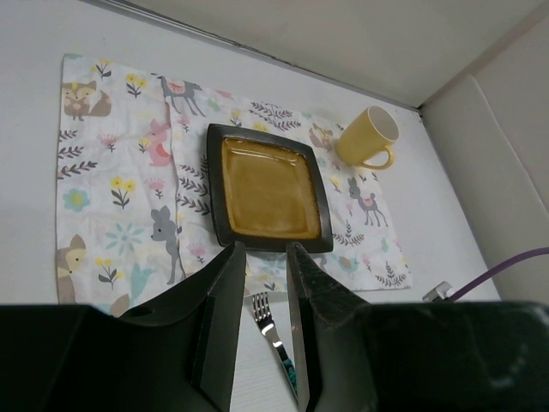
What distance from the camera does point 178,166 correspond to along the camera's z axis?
0.45 m

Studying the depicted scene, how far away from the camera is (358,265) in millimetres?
556

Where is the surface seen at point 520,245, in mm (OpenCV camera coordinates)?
(572, 82, 779)

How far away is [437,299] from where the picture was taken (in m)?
0.39

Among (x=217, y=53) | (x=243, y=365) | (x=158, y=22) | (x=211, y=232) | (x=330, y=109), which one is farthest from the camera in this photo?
(x=330, y=109)

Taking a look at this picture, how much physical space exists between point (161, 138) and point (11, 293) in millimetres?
246

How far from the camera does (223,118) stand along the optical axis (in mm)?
532

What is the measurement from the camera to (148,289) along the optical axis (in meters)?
0.36

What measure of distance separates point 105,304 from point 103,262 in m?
0.04

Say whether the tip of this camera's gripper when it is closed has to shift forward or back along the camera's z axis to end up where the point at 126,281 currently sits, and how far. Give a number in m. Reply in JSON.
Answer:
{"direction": "forward", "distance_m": 0.207}

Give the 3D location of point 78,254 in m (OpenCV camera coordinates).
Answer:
(-0.205, 0.045, 0.343)

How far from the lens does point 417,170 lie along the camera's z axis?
80.6cm

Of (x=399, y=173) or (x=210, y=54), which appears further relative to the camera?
(x=399, y=173)

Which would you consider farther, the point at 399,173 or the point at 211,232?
the point at 399,173

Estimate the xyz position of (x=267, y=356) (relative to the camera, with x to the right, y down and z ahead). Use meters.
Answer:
(-0.012, 0.178, 0.408)

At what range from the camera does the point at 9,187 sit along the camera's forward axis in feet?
1.10

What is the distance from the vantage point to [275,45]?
684mm

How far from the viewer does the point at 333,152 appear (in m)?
0.65

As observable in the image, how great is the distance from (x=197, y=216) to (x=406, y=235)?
16.94 inches

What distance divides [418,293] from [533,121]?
0.52 meters

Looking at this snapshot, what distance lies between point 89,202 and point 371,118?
1.591 feet

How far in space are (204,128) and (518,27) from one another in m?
0.80

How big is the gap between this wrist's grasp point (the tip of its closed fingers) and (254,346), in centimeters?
29.6

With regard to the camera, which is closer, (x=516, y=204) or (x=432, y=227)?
(x=432, y=227)

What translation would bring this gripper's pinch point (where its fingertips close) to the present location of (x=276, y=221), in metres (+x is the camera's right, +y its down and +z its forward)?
(0.005, 0.000, 0.347)

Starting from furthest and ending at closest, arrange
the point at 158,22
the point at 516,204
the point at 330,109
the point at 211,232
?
the point at 516,204, the point at 330,109, the point at 158,22, the point at 211,232

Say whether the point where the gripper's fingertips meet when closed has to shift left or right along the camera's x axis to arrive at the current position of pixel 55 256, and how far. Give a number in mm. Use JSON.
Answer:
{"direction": "left", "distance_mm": 215}
